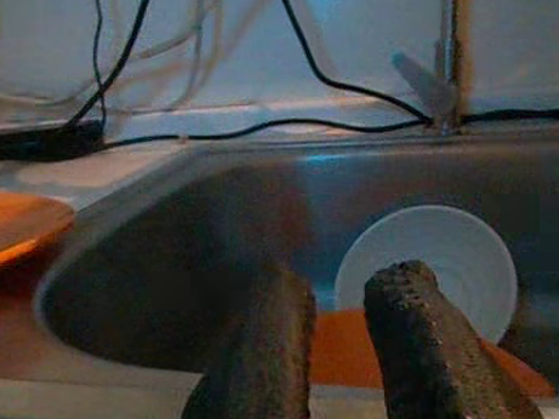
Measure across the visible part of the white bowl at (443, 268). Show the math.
Physical size: about 15.6 cm
Opposite edges: (349, 249), (516, 283)
Apparent size = sqrt((516 - 349)^2 + (283 - 249)^2) = 170 px
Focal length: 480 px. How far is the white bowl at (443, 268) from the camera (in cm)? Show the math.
Depth = focal length * physical size / apparent size = 480 * 15.6 / 170 = 44.0 cm
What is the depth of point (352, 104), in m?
0.55
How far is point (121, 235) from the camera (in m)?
0.34
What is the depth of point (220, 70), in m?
0.57
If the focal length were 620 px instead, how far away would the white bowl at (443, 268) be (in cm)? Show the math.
Depth = focal length * physical size / apparent size = 620 * 15.6 / 170 = 56.9 cm
